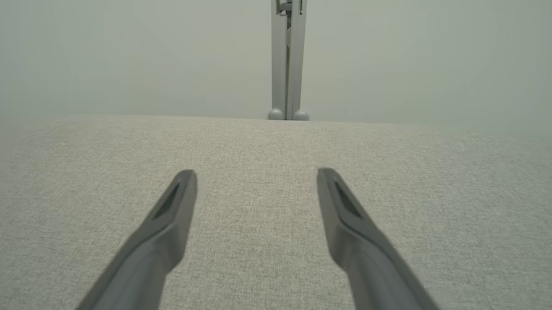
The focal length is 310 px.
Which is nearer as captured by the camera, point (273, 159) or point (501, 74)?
point (273, 159)

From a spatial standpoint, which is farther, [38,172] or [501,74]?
[501,74]

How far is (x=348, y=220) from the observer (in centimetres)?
8.5

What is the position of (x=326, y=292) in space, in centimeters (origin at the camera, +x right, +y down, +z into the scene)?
(3.4, 9.3, 20.9)

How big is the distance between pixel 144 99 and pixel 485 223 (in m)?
0.812

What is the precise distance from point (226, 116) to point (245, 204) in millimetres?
592

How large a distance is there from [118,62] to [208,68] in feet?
0.816

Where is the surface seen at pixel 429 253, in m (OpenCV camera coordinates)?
(0.116, 0.074, 0.240)

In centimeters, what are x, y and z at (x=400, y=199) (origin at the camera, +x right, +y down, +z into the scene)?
(11.4, 4.1, 29.3)

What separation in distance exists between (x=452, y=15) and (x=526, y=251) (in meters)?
0.578

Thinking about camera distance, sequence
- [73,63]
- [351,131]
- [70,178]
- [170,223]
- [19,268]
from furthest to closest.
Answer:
1. [73,63]
2. [351,131]
3. [70,178]
4. [19,268]
5. [170,223]

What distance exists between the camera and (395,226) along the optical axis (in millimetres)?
262

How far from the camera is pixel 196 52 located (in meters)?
0.749

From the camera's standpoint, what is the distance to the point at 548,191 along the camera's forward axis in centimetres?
31.5

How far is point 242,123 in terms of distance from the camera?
17.32 inches

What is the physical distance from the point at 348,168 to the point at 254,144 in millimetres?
115

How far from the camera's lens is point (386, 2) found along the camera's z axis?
0.658 metres

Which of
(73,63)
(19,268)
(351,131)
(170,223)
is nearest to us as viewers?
(170,223)

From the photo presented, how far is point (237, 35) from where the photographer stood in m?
0.722

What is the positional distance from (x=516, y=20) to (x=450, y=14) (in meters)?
0.131

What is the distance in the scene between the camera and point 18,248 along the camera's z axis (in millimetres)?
228

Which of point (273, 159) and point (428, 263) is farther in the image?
point (273, 159)

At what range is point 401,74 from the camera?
0.733 m
